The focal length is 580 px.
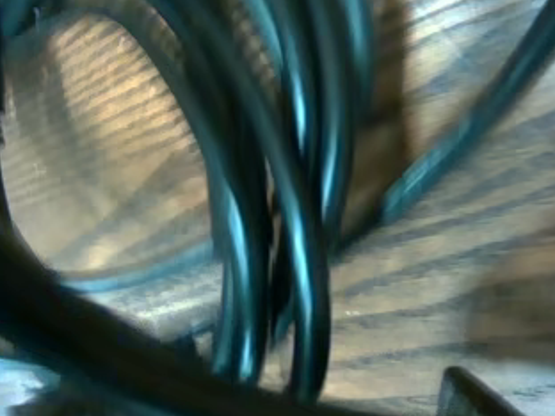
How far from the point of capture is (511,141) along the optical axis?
0.275 feet

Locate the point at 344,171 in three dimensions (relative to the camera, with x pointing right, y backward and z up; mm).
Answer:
(11, -97, 6)

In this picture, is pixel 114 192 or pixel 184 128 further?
pixel 114 192

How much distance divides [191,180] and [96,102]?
1.22 inches

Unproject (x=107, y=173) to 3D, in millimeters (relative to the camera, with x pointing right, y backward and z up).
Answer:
(-43, -145, 9)

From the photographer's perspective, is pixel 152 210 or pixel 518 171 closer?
pixel 518 171

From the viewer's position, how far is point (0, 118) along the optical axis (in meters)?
0.164

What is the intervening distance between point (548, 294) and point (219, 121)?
62 millimetres

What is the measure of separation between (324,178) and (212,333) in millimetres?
68

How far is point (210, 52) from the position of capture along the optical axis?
0.329 feet

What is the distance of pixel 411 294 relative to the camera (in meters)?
0.106

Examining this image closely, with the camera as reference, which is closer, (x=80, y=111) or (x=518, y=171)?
(x=518, y=171)

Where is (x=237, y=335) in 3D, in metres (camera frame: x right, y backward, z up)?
(-0.008, -0.113, -0.025)

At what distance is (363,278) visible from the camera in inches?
4.39

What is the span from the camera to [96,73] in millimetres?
131

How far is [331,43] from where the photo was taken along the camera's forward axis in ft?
0.296

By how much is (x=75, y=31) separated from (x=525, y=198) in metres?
0.100

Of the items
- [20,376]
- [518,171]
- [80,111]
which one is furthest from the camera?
[20,376]

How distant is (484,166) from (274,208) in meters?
0.037

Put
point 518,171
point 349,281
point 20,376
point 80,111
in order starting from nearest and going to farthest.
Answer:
point 518,171, point 349,281, point 80,111, point 20,376

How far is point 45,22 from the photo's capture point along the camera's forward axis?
13.3 cm

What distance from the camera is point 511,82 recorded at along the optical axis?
80 mm

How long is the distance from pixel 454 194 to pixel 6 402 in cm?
25.3
